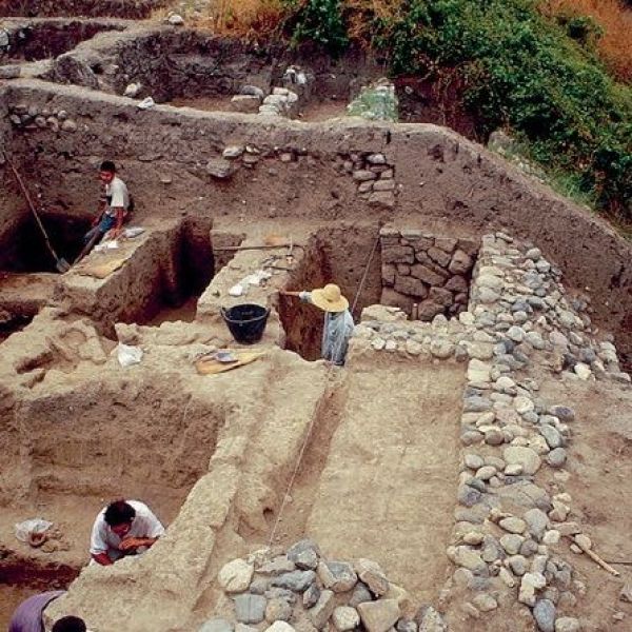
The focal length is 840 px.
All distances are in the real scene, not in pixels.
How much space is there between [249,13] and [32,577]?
751 centimetres

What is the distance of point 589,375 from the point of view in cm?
612

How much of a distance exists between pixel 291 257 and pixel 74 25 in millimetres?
5966

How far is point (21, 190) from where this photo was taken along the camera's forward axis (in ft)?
28.8

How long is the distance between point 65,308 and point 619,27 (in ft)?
31.4

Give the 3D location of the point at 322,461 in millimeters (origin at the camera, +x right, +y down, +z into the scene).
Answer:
(44, 932, 5367)

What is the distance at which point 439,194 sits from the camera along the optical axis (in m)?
8.00

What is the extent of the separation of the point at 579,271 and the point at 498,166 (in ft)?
3.99

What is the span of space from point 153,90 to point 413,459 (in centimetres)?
742

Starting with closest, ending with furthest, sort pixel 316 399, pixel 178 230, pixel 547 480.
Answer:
1. pixel 547 480
2. pixel 316 399
3. pixel 178 230

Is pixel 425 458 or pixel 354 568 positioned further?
pixel 425 458

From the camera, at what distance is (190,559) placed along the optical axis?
4.29 meters

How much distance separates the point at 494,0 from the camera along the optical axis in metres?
11.0

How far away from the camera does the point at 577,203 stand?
316 inches

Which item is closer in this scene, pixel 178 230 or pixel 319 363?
pixel 319 363

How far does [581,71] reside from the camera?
1007 cm

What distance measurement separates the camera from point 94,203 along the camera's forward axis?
8.82 metres

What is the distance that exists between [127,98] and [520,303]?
178 inches

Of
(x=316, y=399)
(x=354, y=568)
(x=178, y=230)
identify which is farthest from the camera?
(x=178, y=230)

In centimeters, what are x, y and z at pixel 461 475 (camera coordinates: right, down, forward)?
(83, 90, 475)

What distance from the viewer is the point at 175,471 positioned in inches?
239

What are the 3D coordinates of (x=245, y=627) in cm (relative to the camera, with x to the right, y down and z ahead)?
(-32, 140, 379)

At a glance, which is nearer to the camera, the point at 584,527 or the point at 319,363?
the point at 584,527
